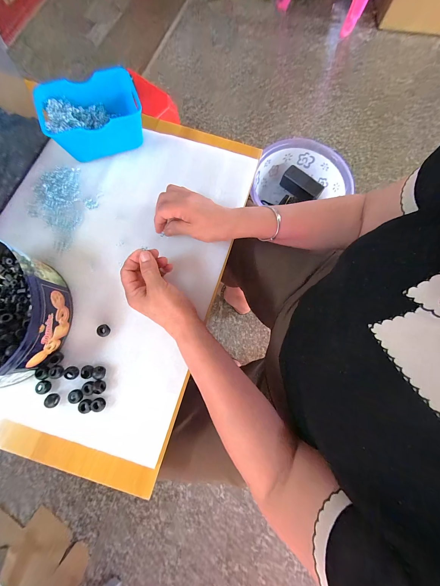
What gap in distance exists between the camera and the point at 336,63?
118.0cm

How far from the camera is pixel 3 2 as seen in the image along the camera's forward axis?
1.201 m

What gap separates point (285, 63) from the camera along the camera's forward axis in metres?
1.214

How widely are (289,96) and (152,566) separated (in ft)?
6.454

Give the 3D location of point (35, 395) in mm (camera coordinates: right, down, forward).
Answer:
(-247, 138, 297)

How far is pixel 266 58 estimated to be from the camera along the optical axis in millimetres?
1220

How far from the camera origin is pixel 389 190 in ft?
0.981

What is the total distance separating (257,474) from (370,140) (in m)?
1.442

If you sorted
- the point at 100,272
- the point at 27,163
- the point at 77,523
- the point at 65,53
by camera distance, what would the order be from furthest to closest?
the point at 65,53
the point at 77,523
the point at 27,163
the point at 100,272

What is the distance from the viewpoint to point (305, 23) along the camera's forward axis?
1233 millimetres

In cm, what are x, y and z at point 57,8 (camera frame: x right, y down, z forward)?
(-87.0, -152.2, 118.6)

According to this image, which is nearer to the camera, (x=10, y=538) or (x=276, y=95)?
(x=10, y=538)

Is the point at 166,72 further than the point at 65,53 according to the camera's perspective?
No

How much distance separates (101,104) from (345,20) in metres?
1.716

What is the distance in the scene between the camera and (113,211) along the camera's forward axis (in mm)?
376

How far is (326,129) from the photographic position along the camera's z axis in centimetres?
108.5

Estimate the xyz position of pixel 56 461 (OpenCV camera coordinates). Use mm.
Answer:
(-215, 222, 292)

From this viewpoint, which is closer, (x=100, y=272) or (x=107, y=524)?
(x=100, y=272)

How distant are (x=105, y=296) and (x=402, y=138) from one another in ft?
4.975

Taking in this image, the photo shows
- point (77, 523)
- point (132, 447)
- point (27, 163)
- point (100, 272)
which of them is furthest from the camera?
point (77, 523)

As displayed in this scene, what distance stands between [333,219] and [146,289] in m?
0.285

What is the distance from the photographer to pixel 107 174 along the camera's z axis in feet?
1.271

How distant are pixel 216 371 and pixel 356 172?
119.8cm
